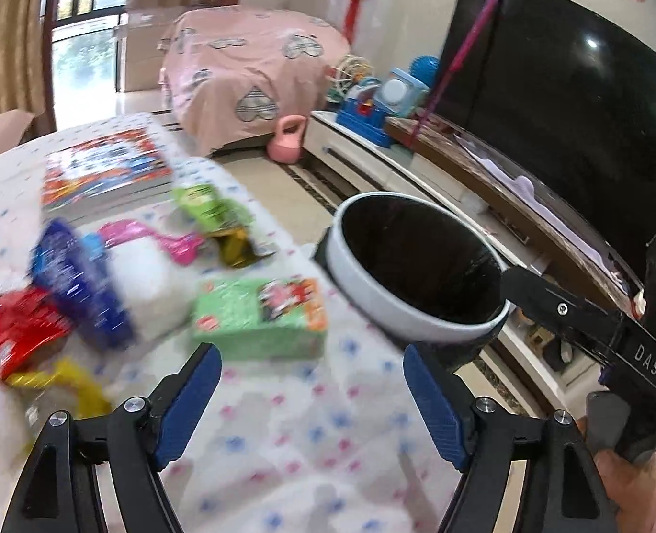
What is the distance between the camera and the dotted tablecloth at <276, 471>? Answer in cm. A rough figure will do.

14 cm

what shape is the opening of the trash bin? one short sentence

The bin's opening is round.

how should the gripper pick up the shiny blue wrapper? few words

pinch gently, it's crinkly

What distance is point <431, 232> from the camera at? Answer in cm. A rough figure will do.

36 cm

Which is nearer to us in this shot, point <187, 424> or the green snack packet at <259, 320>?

Point <187, 424>

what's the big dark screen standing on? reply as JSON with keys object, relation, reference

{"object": "big dark screen", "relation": "on", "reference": "TV cabinet"}

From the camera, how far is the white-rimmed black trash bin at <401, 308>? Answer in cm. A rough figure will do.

21 cm

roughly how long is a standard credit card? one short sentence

A standard credit card is about 8.6 cm long.

